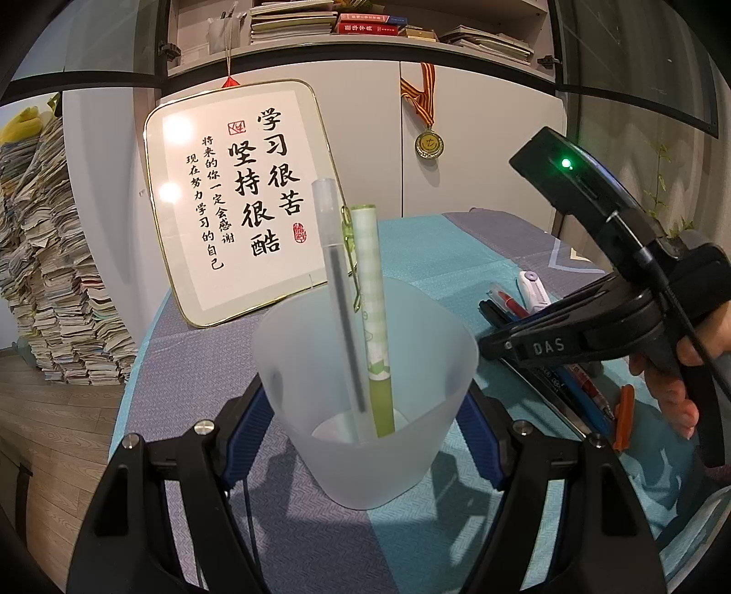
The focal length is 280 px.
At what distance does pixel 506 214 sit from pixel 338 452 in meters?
0.534

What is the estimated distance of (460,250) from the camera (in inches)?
13.49

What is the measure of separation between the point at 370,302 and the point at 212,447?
77mm

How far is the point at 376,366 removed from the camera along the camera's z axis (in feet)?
0.361

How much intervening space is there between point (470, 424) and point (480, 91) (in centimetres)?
69.6

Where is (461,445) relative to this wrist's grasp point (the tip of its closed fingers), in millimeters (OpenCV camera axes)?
(56, 52, 11)

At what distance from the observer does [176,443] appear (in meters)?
0.064

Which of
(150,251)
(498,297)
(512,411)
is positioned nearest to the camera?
(512,411)

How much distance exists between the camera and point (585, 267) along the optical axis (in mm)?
305

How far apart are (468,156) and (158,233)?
636 millimetres

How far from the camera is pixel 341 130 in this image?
49.0 cm

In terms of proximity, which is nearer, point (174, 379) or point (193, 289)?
point (174, 379)

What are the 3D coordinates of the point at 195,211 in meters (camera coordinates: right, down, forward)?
(-0.159, -0.081, 0.215)

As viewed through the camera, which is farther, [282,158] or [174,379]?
[282,158]

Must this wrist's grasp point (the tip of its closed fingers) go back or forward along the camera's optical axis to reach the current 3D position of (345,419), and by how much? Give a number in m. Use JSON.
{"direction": "forward", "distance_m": 0.026}

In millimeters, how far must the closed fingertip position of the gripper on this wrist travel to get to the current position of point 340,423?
49

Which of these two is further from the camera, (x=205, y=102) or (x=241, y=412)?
(x=205, y=102)

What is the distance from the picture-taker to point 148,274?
48.4 centimetres

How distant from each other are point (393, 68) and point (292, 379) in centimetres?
60.2

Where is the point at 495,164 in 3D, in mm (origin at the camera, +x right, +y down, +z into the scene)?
(324, -338, 598)

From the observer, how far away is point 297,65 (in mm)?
390

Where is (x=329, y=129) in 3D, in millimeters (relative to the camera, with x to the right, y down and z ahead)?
(-75, -336, 483)

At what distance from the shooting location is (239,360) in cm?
20.2

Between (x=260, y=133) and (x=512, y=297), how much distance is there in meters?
0.306

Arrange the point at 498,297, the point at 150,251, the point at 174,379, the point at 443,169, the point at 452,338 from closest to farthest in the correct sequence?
1. the point at 452,338
2. the point at 174,379
3. the point at 498,297
4. the point at 150,251
5. the point at 443,169

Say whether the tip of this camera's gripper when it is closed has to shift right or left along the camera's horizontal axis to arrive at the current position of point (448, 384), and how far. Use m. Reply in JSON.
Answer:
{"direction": "right", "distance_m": 0.034}

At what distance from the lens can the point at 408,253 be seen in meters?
0.338
